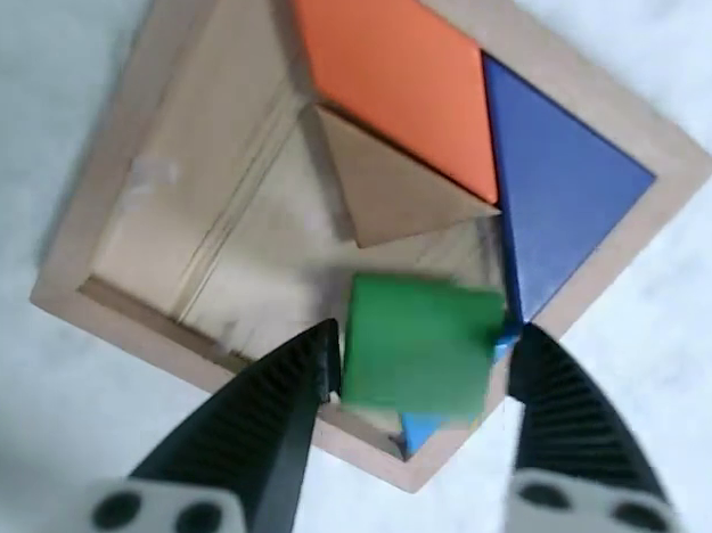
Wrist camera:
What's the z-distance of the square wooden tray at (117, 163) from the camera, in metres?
~0.130 m.
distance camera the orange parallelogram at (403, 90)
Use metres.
~0.118 m.
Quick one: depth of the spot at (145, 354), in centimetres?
~14.8 cm.
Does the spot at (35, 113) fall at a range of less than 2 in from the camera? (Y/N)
N.
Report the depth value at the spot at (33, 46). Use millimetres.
~124 mm.
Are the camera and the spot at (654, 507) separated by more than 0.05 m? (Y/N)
Y.
